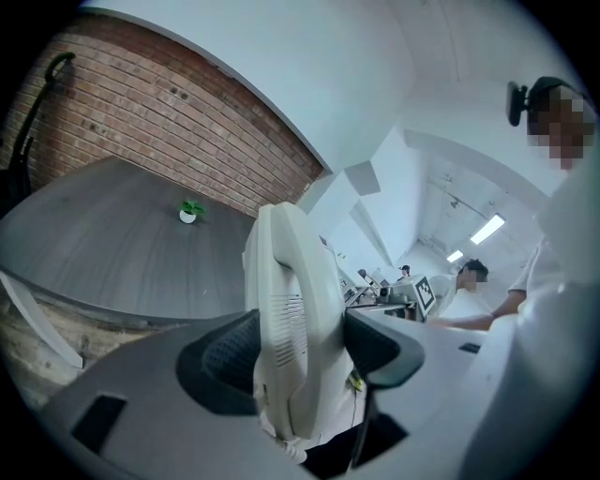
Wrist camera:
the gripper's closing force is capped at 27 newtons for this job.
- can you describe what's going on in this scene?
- a gripper is holding a cream-coloured object with a long handle in a bright room with white walls and a brick wall. there's a dark grey table with a small green plant in a white pot on the left. on the right are people in white tops with blurred faces, with some equipment further back.
- Camera distance of the spot at pixel x=186, y=278? (in meters)
- 0.303 m
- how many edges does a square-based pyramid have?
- eight edges
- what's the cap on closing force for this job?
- the closing force is capped at 27 newtons.
- In terms of distance to the camera, which is greater: the spot at pixel x=380, y=293 or the spot at pixel x=412, y=177?
- the spot at pixel x=412, y=177
- Please tell me the depth of the handset near x=321, y=302 as seen from the camera. (in meters)
- 0.079 m
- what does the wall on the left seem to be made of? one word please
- brick
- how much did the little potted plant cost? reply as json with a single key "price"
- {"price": "can't tell from the photo"}
